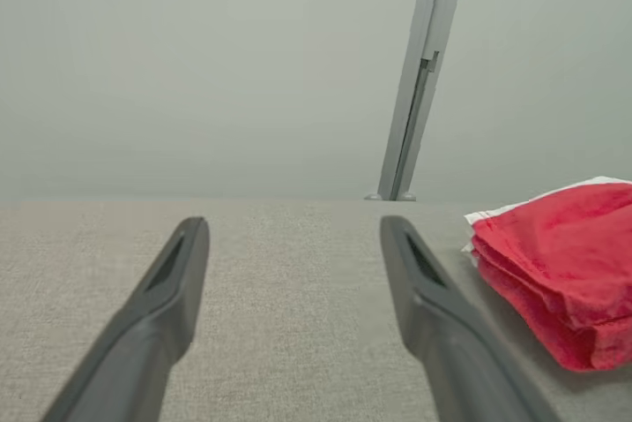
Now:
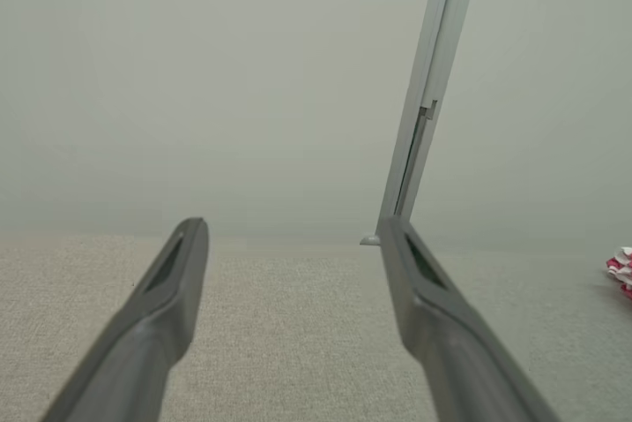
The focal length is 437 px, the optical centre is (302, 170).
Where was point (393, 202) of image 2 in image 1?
[394, 158]
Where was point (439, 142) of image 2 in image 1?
[440, 96]
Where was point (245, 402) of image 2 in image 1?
[249, 349]
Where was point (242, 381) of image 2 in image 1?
[246, 330]
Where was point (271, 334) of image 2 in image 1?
[274, 284]
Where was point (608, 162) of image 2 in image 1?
[613, 113]
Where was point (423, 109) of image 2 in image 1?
[424, 61]
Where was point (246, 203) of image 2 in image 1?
[246, 163]
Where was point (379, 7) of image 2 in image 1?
out of view
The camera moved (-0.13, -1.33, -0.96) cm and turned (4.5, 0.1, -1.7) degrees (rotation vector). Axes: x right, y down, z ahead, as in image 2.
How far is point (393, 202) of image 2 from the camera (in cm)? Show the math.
In image 1: (394, 158)
Lens distortion: small
With the camera's turn undone = (394, 158) rotated by (-4.5, -0.1, 1.7) degrees = (393, 195)
Shift in y = 195 - 202 = -7 px, too small to triangulate
Depth by eye ≈ 80.7 cm
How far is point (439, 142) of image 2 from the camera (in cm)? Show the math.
In image 1: (440, 96)
Lens distortion: small
With the camera's turn undone = (440, 96) rotated by (-4.5, -0.1, 1.7) degrees = (439, 135)
Shift in y = 135 - 142 = -7 px, too small to triangulate
Depth by eye ≈ 78.1 cm
